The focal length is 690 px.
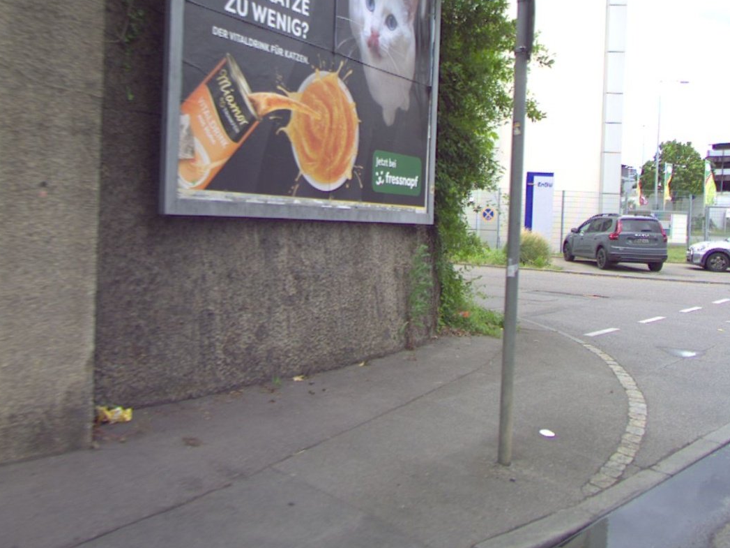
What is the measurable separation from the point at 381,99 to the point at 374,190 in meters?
0.86

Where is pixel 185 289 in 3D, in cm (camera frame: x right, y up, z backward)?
(-129, -11, -488)

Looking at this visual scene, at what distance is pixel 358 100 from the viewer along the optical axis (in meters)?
6.38

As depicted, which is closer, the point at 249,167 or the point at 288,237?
the point at 249,167

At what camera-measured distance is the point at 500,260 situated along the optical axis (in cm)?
2267

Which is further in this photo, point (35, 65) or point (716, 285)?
point (716, 285)

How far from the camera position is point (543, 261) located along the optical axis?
21.9 m

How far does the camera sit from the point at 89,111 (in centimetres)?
432

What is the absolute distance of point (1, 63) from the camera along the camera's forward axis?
3.17 m

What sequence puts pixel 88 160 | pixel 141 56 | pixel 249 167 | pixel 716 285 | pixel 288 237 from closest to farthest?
pixel 88 160, pixel 141 56, pixel 249 167, pixel 288 237, pixel 716 285

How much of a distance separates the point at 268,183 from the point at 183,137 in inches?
35.8

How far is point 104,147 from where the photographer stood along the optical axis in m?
4.40

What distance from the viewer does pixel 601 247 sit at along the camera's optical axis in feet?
73.6

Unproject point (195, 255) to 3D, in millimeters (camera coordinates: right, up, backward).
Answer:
(-1245, 128, -4974)

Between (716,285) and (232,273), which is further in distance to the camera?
(716,285)

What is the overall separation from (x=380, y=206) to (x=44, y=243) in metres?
3.80

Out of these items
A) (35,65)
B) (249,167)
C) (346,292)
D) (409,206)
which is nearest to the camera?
(35,65)

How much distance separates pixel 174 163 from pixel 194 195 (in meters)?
0.28

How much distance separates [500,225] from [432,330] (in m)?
22.0

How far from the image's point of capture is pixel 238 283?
17.4 ft

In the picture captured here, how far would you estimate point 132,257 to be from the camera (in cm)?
455

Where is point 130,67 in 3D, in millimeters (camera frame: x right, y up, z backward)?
(-1620, 1375, -4560)

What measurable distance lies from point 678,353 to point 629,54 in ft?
78.8
